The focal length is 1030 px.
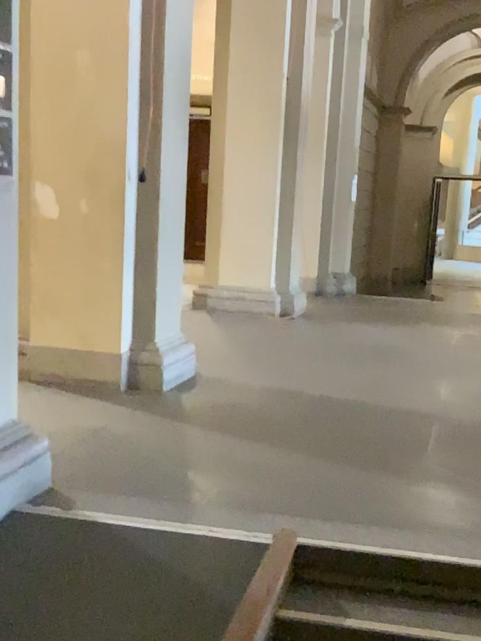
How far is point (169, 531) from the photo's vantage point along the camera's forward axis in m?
3.55

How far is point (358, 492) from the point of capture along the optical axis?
161 inches

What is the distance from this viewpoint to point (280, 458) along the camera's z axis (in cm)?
450

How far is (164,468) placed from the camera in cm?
429

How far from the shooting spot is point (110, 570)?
323 cm

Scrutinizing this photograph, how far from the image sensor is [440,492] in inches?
164
